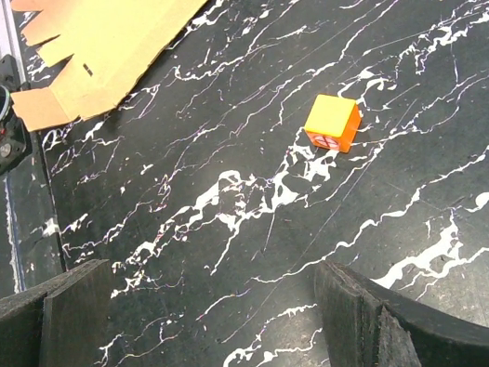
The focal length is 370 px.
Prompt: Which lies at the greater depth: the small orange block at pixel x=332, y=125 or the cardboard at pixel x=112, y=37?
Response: cardboard

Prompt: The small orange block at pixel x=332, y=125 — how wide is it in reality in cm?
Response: 3.6

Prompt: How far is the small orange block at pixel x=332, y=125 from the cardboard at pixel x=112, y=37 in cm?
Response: 32.8

